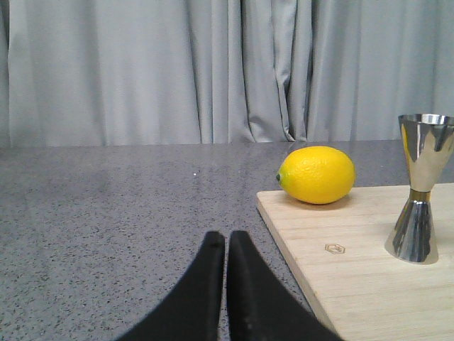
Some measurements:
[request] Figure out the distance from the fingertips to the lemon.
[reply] 10.5 inches, roughly.
